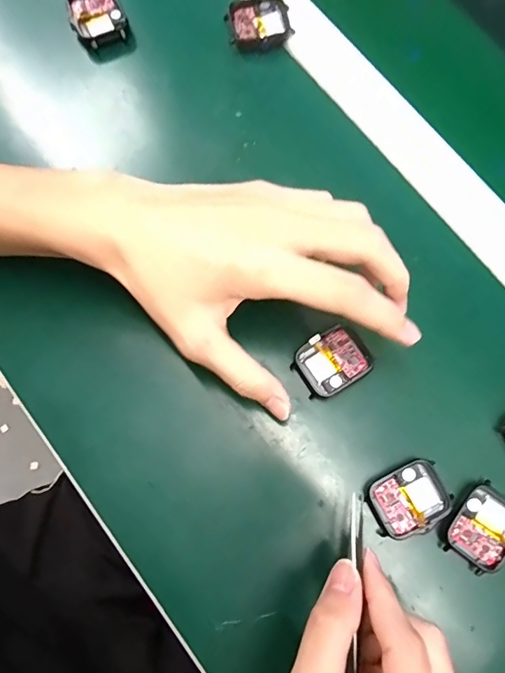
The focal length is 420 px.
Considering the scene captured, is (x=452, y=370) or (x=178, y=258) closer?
(x=178, y=258)

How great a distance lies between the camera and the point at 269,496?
0.255 metres

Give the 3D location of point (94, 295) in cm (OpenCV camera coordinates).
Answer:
(-10.2, -2.5, 29.3)

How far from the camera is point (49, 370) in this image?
294 mm

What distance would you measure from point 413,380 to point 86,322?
0.715ft

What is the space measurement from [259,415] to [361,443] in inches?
2.61

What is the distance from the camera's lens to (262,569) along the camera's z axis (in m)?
0.241

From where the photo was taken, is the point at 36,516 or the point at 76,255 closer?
the point at 76,255

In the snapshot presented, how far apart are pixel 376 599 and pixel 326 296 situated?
0.492 feet

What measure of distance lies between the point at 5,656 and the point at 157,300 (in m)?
0.331

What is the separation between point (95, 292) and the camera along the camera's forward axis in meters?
0.293

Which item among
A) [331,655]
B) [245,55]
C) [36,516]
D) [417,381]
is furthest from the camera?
[36,516]

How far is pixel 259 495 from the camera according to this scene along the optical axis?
257 millimetres

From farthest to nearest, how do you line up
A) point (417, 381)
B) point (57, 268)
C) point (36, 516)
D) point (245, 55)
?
point (36, 516), point (245, 55), point (57, 268), point (417, 381)

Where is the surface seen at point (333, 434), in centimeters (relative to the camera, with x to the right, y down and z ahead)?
(5.2, 6.2, 25.9)

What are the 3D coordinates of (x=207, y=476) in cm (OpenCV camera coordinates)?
(-2.8, 9.0, 26.6)

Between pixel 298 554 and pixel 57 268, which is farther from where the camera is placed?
pixel 57 268

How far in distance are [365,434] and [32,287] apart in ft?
0.780

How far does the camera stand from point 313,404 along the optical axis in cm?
26.7

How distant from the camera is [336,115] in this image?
1.074 feet

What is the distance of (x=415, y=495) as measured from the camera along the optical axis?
0.783ft

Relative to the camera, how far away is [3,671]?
328 mm

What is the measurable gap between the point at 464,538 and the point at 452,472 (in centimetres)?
3.8
